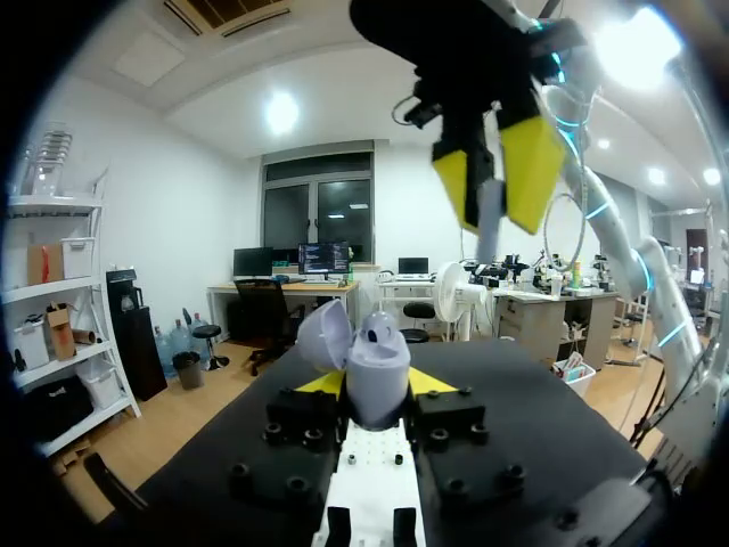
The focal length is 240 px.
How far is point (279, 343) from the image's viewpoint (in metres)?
2.055

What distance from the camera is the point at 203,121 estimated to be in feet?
5.255

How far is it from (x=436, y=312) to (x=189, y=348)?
2138 millimetres

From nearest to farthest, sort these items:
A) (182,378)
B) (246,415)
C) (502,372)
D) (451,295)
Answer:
(246,415) → (502,372) → (451,295) → (182,378)

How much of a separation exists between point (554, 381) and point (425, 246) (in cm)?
252.5

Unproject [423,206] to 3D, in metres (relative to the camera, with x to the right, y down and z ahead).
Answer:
(0.581, -0.871, 2.783)

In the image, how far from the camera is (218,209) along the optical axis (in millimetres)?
2419

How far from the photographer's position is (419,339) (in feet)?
5.792

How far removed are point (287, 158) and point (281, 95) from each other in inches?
54.58

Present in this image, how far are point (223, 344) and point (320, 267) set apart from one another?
5.016ft

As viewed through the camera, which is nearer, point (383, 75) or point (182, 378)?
point (182, 378)

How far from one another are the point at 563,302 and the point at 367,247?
7.563ft

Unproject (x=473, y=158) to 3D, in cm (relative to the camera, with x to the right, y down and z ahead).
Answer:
(3.9, -4.8, 8.2)

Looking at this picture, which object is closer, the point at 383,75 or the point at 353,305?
the point at 383,75

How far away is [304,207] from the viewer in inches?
121.30

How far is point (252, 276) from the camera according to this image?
2.617m

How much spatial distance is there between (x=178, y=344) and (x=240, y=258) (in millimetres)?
1377

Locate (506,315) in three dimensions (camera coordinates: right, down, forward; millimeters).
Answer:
(945, 263, 1535)

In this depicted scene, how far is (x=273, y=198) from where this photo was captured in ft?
10.238

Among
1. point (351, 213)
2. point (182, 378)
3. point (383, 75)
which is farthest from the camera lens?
point (351, 213)

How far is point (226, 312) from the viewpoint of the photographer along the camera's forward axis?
258.2cm

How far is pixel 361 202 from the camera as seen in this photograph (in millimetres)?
2983

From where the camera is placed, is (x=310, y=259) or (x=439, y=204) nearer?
(x=310, y=259)
